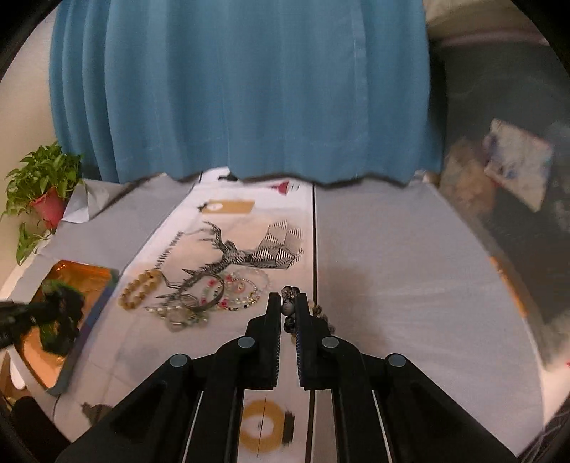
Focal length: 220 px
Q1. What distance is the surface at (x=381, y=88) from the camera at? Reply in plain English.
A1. In this image, the depth of the surface at (x=381, y=88) is roughly 0.370 m.

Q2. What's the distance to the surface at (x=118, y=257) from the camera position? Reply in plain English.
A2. The camera sees the surface at (x=118, y=257) at a depth of 0.333 m.

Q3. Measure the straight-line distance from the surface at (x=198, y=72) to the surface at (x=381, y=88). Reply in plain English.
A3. The surface at (x=198, y=72) and the surface at (x=381, y=88) sit about 0.449 m from each other.

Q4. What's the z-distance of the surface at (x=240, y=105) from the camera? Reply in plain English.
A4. The depth at the surface at (x=240, y=105) is 0.408 m.

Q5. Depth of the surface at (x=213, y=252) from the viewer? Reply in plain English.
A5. Looking through the camera, the surface at (x=213, y=252) is about 0.339 m away.

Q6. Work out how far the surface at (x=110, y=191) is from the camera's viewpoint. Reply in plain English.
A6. As far as I can tell, the surface at (x=110, y=191) is 0.509 m from the camera.

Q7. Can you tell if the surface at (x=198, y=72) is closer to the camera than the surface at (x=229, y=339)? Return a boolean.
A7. False

